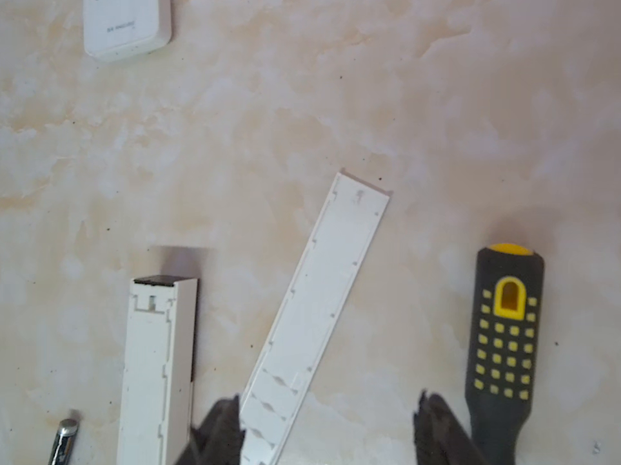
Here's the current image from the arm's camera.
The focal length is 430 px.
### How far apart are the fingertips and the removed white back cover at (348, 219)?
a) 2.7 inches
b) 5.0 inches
b

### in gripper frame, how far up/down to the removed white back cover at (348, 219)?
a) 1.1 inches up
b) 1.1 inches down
b

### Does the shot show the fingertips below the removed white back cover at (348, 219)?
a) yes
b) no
a

